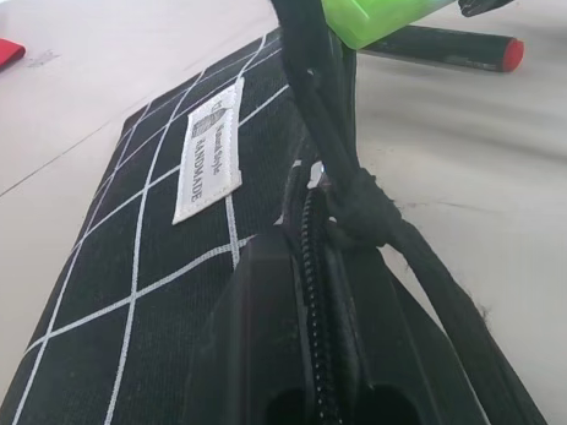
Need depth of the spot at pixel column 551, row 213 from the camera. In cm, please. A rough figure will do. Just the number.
18
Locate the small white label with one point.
column 206, row 150
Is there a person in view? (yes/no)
No.
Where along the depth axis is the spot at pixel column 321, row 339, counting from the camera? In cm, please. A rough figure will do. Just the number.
6
